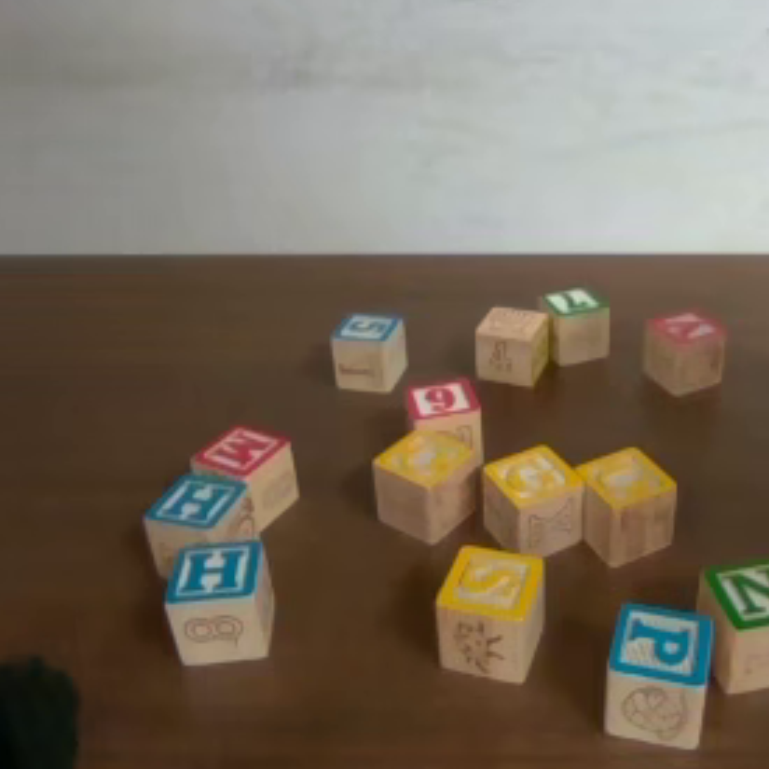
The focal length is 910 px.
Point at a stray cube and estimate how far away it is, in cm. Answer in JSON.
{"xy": [661, 658], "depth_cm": 27.8}
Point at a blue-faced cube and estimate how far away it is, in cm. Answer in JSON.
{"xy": [219, 585], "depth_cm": 30.6}
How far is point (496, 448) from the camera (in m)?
0.43
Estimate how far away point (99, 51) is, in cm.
57.3
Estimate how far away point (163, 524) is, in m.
0.34
